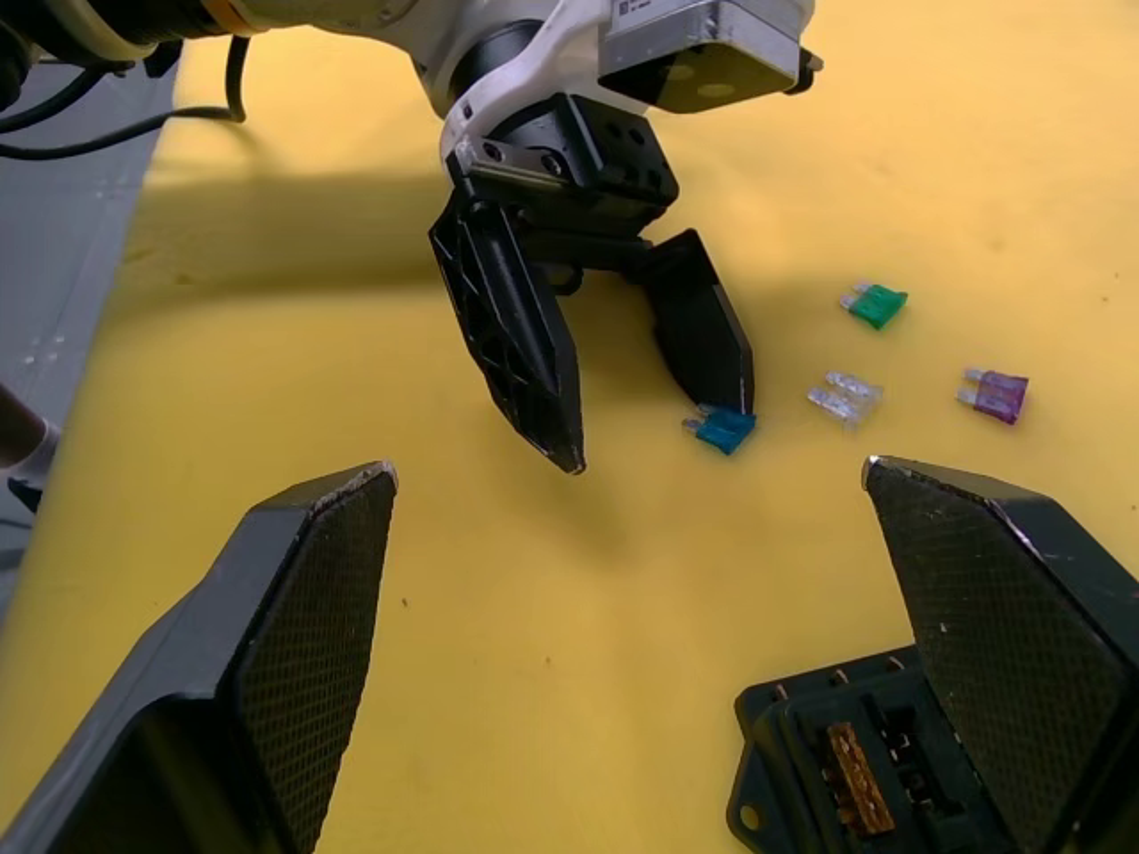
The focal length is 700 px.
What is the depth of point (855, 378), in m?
0.226
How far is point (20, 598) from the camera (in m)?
0.189
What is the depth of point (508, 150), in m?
0.202
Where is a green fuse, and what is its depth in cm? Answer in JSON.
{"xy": [876, 303], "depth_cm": 24.5}
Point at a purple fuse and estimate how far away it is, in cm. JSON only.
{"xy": [999, 395], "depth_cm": 22.0}
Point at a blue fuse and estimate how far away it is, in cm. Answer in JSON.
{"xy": [725, 427], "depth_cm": 21.2}
